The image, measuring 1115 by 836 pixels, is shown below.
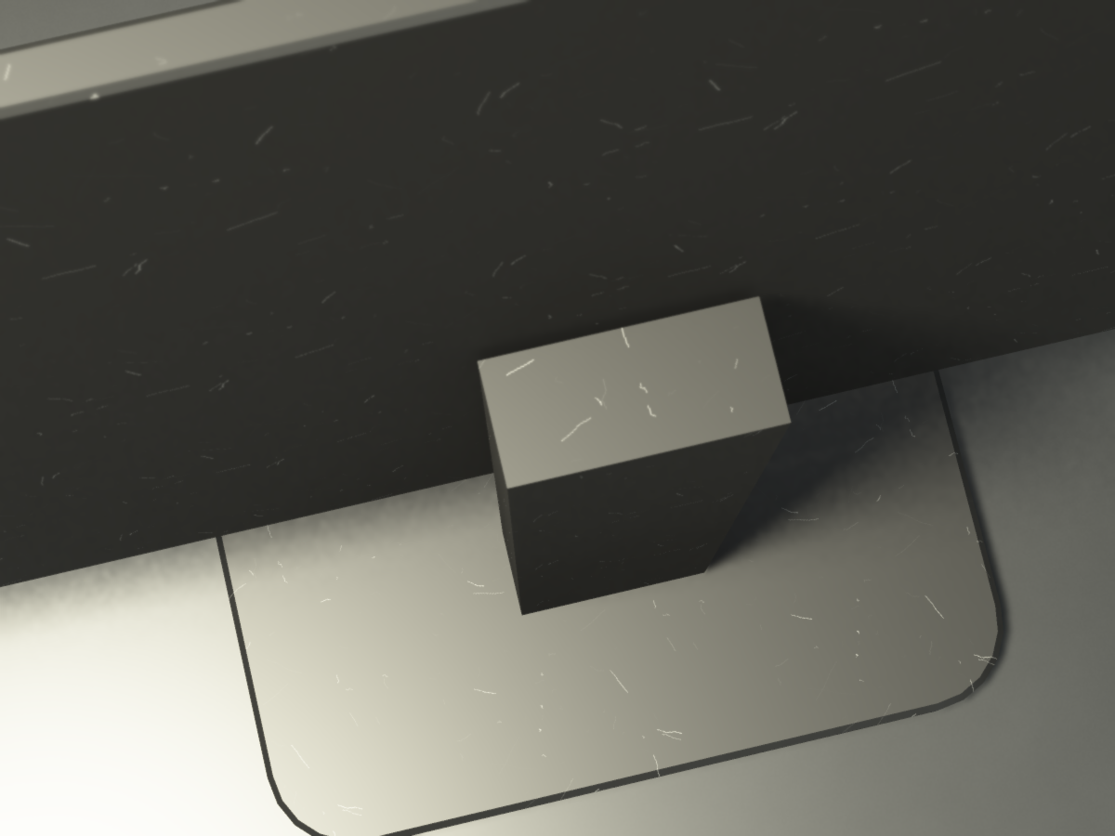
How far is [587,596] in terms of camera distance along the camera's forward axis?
737mm

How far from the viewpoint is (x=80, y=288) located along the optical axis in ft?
1.21

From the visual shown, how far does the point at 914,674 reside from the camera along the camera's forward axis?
744mm

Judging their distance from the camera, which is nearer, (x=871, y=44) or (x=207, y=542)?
(x=871, y=44)

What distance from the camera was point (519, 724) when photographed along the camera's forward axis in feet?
2.43

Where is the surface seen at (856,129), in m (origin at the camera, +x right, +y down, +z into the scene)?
(0.045, -0.043, 0.383)

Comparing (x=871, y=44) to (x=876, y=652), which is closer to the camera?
(x=871, y=44)

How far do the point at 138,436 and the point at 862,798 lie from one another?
33.0cm

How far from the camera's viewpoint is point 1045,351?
77.0 centimetres

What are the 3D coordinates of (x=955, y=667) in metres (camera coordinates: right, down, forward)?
(0.116, 0.073, 0.744)

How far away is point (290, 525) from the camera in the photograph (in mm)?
750

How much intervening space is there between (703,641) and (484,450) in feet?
0.54

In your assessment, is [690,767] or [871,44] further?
[690,767]

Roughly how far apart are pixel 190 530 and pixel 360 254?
242 millimetres

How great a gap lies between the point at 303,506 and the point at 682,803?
0.18m

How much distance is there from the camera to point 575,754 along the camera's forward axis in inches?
29.11

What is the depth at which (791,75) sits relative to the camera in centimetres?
34.6
